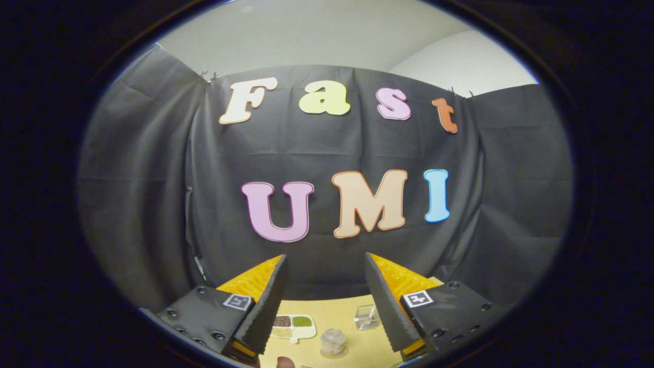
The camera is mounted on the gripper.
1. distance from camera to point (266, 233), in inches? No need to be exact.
Its depth is about 26 in.
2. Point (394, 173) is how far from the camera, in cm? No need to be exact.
Point (394, 173) sits about 75 cm away.
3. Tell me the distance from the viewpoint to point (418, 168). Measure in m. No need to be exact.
It's 0.79 m away.
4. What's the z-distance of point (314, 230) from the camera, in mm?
I'd say 686 mm.
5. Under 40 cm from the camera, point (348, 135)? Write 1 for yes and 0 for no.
0
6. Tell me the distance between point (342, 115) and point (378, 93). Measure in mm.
Looks like 297 mm.
